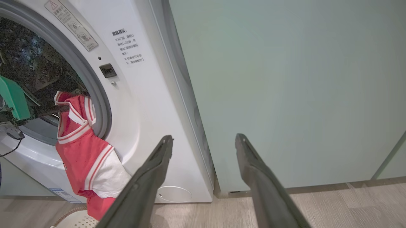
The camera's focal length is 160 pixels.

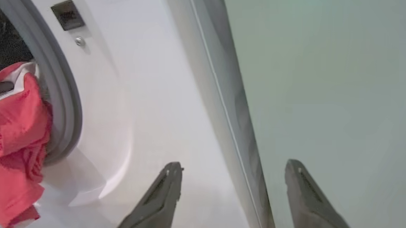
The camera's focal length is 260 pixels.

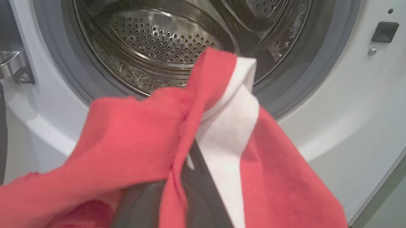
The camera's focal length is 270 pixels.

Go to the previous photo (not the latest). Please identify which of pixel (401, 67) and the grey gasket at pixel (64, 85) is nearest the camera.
pixel (401, 67)
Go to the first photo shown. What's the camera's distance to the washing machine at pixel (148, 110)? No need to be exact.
29 centimeters
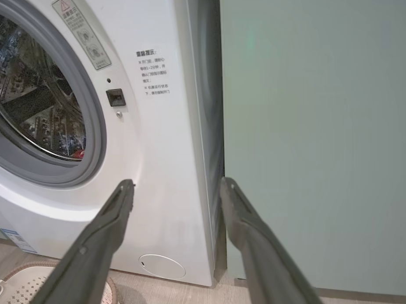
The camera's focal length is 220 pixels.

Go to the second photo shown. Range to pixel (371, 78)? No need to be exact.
20 centimeters
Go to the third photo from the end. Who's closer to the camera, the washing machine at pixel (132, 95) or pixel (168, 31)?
pixel (168, 31)
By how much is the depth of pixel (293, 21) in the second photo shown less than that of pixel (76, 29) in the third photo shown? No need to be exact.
13 centimeters
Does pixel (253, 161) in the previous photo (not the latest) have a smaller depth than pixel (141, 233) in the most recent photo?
yes
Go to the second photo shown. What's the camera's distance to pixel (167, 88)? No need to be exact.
24 centimeters
